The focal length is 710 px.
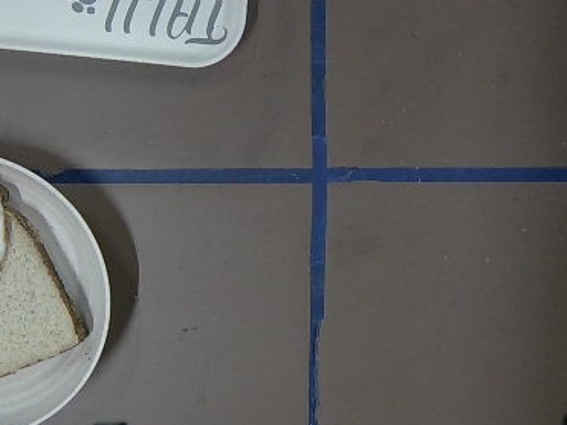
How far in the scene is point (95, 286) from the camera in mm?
484

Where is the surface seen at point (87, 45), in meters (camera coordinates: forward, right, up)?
(0.467, -0.129, 0.111)

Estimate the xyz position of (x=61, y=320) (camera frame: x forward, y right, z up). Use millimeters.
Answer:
(482, -148, -72)

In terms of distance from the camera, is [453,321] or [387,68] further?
[453,321]

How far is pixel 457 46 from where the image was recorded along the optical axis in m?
0.47

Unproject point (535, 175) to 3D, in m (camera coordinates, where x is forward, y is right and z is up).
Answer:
(0.486, 0.173, 0.026)

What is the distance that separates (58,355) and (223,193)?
6.46 inches

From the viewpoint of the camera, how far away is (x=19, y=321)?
48.4 cm

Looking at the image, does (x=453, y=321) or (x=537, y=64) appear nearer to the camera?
(x=537, y=64)

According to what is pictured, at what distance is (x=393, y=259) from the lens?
497 mm

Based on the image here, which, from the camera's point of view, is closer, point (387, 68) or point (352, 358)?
point (387, 68)

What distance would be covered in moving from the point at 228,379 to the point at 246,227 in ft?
0.37

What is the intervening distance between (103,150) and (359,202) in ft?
0.59

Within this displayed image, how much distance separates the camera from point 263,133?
48.1 cm

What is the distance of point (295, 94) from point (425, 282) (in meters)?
0.16

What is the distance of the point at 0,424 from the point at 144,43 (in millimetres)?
279

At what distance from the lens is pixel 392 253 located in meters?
0.50

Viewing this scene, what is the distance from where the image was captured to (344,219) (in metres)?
0.49

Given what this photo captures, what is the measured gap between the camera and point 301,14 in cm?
46.6

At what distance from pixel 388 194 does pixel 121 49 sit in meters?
0.20

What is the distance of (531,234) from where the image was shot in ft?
1.62
